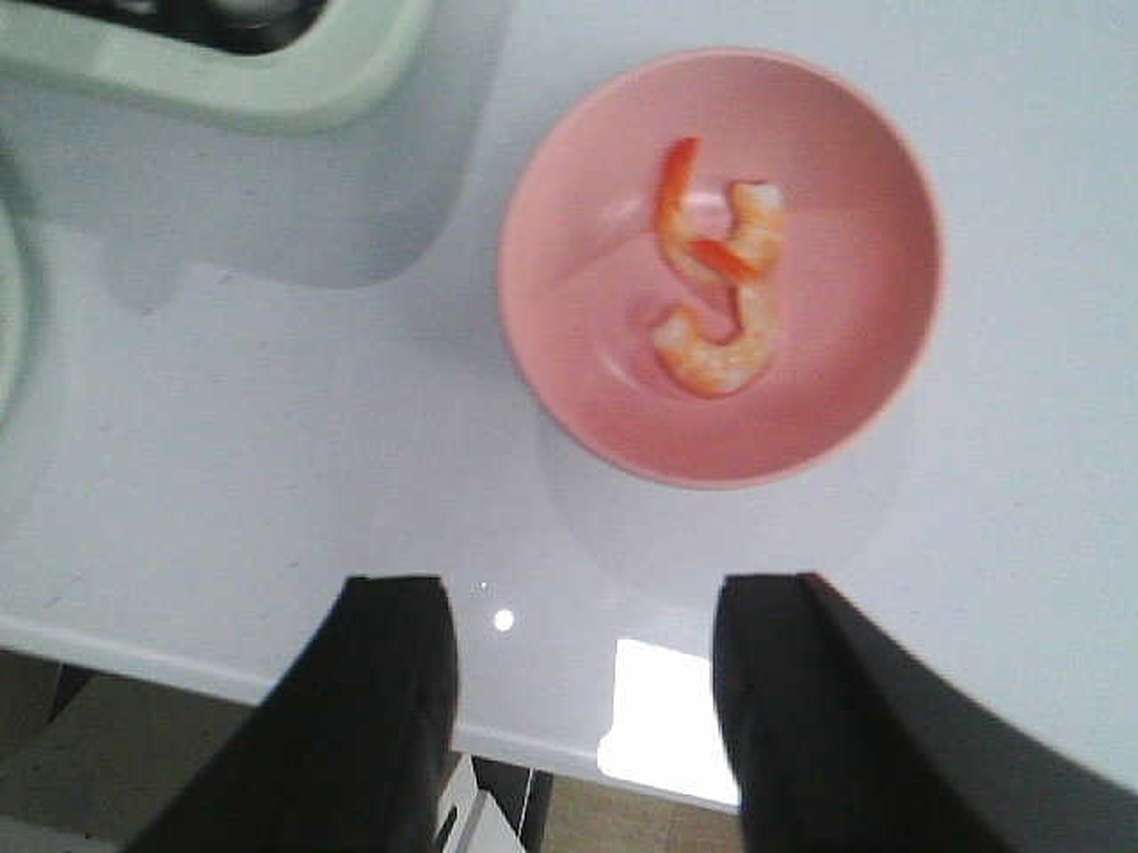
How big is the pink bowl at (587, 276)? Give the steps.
Physical size ≈ 13.5 cm
Edges: (500, 268), (941, 268)
Apparent size = 941 - 500 = 441 px
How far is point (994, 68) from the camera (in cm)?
33.6
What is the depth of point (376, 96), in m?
0.288
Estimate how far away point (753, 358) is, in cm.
31.1
